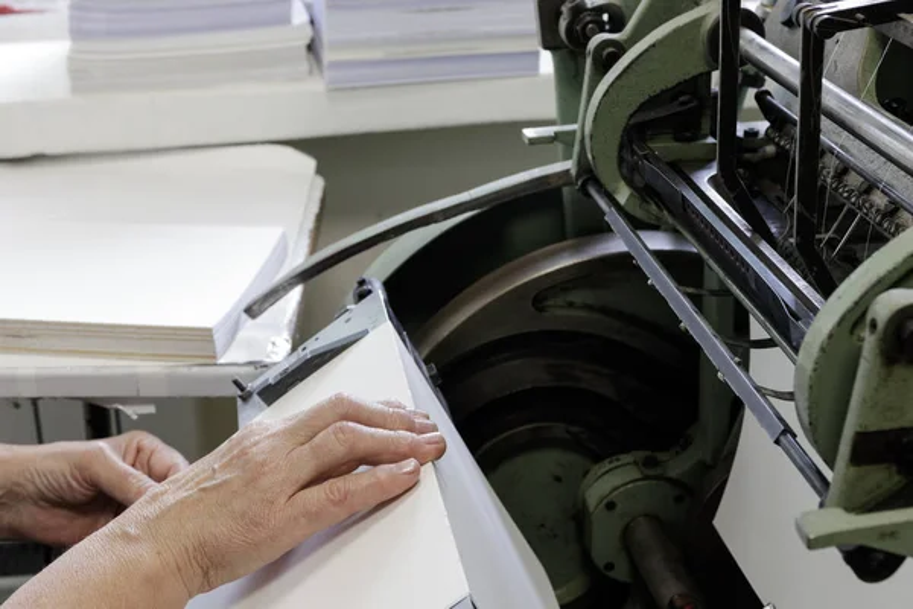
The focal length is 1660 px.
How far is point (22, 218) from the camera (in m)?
2.300
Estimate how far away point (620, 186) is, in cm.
173.6
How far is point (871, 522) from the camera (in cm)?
122.3
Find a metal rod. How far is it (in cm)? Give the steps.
Pixel: (414, 223)
Edge pixels: (244, 311), (569, 162)
Apparent span = sqrt((569 - 244)^2 + (311 - 162)^2) = 358 px
Actual span: about 42.0 cm
Depth = focal length * actual span / apparent span = 1660 * 42.0 / 358 = 194.7 cm
